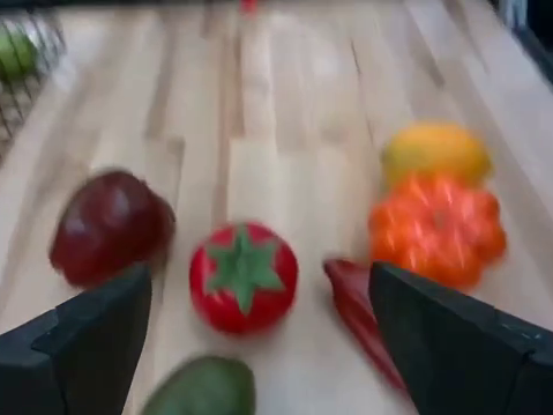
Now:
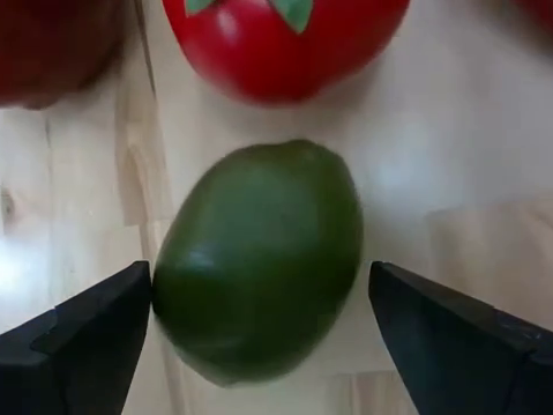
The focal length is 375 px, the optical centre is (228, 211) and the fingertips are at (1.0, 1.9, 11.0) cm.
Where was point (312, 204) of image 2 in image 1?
[235, 390]
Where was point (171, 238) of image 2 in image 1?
[149, 403]
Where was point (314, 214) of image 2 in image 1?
[233, 398]
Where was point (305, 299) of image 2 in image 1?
out of view
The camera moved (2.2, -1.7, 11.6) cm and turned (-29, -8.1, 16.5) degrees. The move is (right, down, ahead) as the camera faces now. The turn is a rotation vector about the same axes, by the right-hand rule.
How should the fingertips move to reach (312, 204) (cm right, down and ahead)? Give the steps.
Match in image 1: (235, 390)
Lens distortion: small, but the shift is too small to rely on once the turn is undone
Depth ≈ 9.1 cm
Right of the camera = (x - centre x) · depth / focal length = (312 - 228) · 9.1 / 375 = 2.0 cm
Down from the camera = (y - centre y) · depth / focal length = (204 - 211) · 9.1 / 375 = -0.2 cm
From the fingertips = (right, down, depth) - fingertips = (2.0, -0.2, 9.1) - (1.0, 1.9, 11.0) = (1.0, -2.1, -1.9) cm
Is that point where the fingertips would close? no
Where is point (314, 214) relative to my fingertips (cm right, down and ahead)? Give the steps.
Match in image 1: (233, 398)
Lens distortion: small, but the shift is too small to rely on once the turn is undone
Depth ≈ 9.1 cm
Right of the camera = (x - centre x) · depth / focal length = (314 - 228) · 9.1 / 375 = 2.1 cm
Down from the camera = (y - centre y) · depth / focal length = (214 - 211) · 9.1 / 375 = 0.1 cm
From the fingertips = (right, down, depth) - fingertips = (2.1, 0.1, 9.1) - (1.0, 1.9, 11.0) = (1.1, -1.8, -1.9) cm
Is that point where the fingertips would close? no
